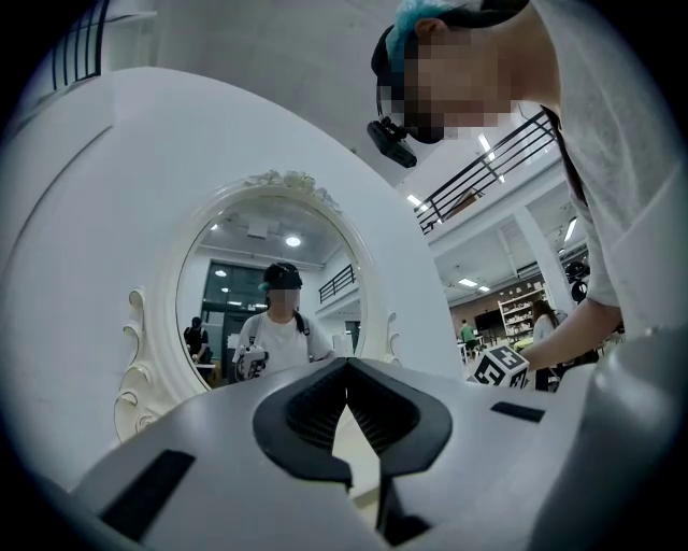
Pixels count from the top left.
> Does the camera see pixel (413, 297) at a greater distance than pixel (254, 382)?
yes
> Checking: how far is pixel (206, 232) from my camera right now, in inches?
about 11.9 inches
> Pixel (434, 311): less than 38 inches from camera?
yes
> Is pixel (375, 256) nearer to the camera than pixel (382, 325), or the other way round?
pixel (382, 325)
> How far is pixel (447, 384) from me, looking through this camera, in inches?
about 2.5 inches
